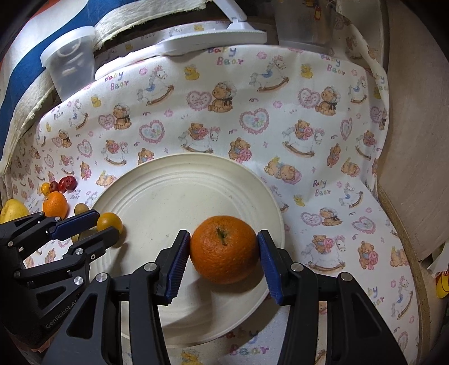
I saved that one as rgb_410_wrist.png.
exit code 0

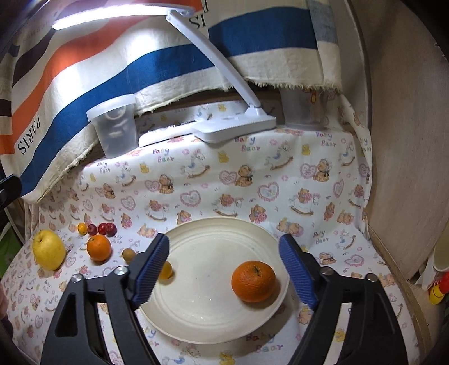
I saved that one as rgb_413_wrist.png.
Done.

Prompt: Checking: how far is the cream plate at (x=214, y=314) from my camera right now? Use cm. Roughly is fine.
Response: 16 centimetres.

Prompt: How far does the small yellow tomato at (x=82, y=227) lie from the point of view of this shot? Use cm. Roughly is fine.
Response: 29 centimetres.

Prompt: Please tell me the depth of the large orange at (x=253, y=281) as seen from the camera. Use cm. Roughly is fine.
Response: 15 centimetres.

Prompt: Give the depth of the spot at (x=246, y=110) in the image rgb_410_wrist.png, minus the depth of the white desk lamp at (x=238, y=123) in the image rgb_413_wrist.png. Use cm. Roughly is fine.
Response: -5 centimetres.

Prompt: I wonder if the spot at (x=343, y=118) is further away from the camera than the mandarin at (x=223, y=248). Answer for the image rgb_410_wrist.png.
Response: Yes.

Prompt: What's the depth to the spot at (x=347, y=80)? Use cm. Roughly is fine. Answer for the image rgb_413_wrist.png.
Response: 21 centimetres.

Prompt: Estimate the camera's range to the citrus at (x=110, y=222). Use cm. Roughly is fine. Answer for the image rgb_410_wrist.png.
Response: 14 centimetres.

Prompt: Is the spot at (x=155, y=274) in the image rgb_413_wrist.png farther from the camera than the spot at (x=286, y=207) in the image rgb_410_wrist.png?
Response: No.

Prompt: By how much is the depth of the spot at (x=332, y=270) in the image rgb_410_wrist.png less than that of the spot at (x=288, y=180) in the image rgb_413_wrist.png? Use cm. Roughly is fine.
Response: 14 centimetres.

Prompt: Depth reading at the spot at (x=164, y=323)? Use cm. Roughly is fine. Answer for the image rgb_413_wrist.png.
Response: 14 centimetres.

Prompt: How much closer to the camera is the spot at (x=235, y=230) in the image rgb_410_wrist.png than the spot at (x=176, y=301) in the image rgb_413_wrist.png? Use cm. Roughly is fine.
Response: 7 centimetres.

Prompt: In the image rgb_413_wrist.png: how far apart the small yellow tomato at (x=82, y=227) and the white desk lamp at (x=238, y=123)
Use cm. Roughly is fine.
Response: 41 centimetres.

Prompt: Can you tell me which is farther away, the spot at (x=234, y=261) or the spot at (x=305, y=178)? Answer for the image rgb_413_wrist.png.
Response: The spot at (x=305, y=178).

